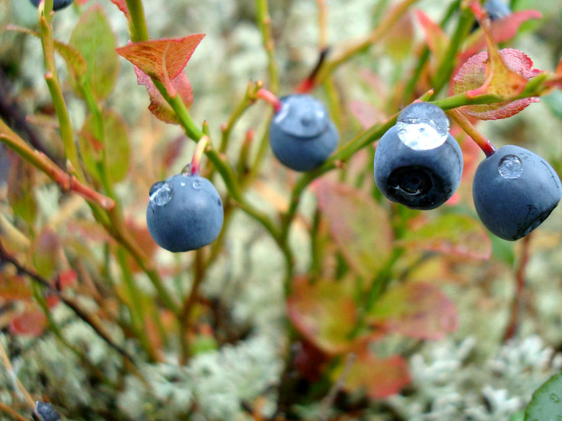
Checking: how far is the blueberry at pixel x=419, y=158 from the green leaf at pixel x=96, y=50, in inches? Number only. 2.0
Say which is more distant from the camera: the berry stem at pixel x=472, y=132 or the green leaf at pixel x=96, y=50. green leaf
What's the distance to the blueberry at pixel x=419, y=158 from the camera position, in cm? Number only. 5.9
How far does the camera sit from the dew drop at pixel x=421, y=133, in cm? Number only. 5.9
